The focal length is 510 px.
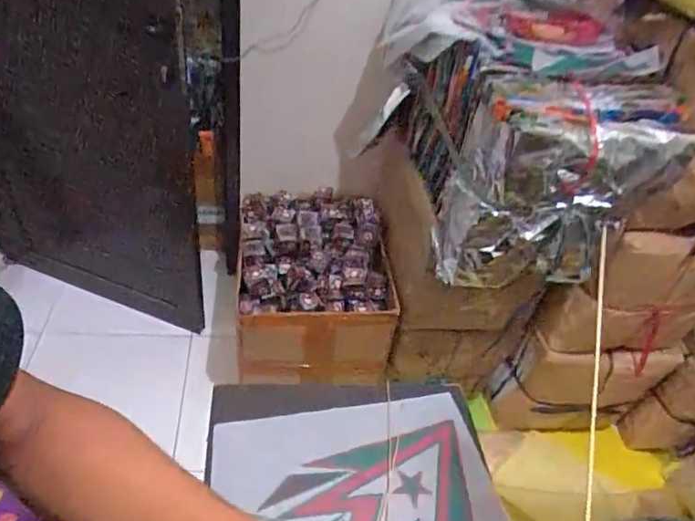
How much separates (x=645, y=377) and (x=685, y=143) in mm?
768

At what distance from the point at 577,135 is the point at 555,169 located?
65mm

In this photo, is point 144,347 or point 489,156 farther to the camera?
point 144,347

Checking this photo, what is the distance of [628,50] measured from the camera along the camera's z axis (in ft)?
3.598

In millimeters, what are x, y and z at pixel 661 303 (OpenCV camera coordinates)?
(770, 108, 1316)

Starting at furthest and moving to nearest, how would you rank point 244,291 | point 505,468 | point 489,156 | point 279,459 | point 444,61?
point 505,468, point 244,291, point 444,61, point 489,156, point 279,459

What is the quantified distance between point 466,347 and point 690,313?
59.3 cm

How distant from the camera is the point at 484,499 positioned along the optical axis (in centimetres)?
74.1

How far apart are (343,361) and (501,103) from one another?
82.4cm

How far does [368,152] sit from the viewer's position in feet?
5.264

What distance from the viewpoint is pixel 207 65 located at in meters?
1.700

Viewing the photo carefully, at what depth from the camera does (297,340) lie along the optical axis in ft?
4.513

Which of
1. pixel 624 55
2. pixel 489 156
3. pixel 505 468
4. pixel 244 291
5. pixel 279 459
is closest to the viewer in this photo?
pixel 279 459

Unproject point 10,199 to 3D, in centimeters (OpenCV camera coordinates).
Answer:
(-116.3, -21.1, 170.6)

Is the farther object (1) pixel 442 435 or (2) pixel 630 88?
(2) pixel 630 88

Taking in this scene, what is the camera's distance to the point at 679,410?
157.0 centimetres

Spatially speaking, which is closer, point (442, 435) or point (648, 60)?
point (442, 435)

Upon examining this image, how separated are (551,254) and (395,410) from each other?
55.8 cm

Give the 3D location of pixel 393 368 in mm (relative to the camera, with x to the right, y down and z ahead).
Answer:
(138, 329, 1562)

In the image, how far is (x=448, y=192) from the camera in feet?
3.777

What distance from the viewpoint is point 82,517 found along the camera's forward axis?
11.63 inches

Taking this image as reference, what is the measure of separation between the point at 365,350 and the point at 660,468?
1022mm

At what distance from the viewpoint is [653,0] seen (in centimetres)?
100.4
